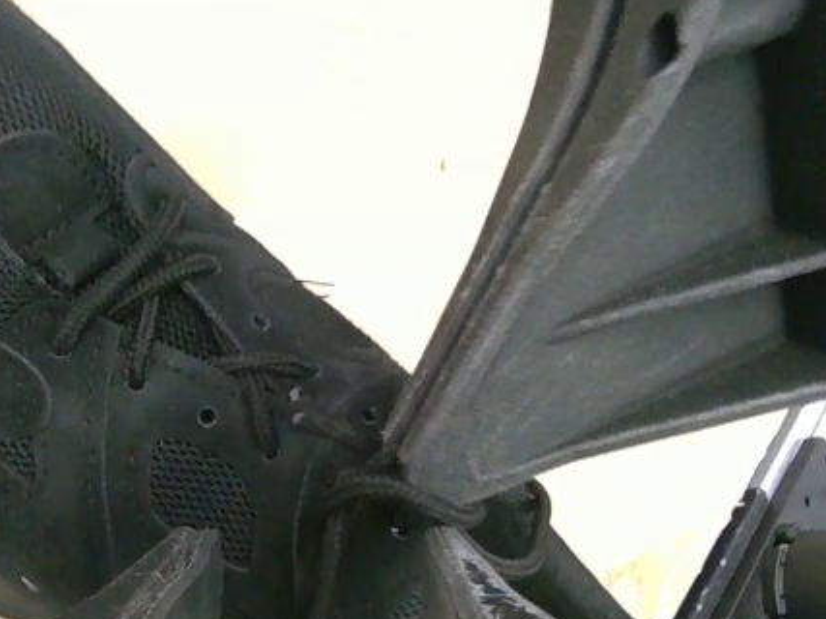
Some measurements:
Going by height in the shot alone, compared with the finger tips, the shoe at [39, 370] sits higher.
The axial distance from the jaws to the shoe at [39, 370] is 2.7 centimetres.
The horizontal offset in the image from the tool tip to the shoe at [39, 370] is 5.2 centimetres left.
